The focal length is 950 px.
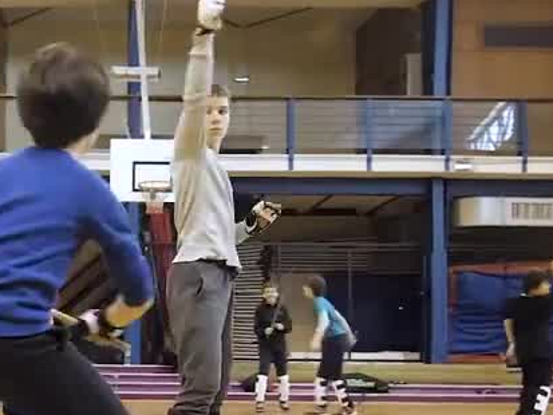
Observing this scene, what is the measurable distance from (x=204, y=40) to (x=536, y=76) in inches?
652

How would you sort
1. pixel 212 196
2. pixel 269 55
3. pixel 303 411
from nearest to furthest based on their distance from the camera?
pixel 212 196
pixel 303 411
pixel 269 55

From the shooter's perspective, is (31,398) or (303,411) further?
(303,411)

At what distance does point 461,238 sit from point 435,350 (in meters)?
2.93

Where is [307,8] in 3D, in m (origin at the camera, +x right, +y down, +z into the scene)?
(0.51, -4.05, 20.72)

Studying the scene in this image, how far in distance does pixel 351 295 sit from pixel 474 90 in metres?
4.28

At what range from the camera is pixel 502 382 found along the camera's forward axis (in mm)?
16229

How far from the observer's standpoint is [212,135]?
13.1 feet

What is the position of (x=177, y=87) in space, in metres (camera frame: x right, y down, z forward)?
(-2.07, -2.46, 19.91)

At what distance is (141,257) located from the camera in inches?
90.1

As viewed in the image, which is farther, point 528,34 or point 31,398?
point 528,34

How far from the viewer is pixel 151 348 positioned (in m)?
16.7

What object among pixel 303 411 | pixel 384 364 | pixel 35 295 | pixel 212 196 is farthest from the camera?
pixel 384 364

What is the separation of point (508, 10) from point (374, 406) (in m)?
8.71

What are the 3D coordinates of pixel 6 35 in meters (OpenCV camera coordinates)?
(-5.50, -3.57, 19.17)

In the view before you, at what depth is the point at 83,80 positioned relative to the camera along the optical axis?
2240mm

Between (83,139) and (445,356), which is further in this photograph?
(445,356)

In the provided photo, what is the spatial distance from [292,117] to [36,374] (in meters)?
15.3

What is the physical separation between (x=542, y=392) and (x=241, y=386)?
6496 mm

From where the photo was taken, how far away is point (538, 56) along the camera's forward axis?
1901cm

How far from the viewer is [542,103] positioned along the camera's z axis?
720 inches

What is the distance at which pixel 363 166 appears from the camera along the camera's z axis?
56.1 ft

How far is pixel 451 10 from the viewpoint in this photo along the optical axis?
18.6 m
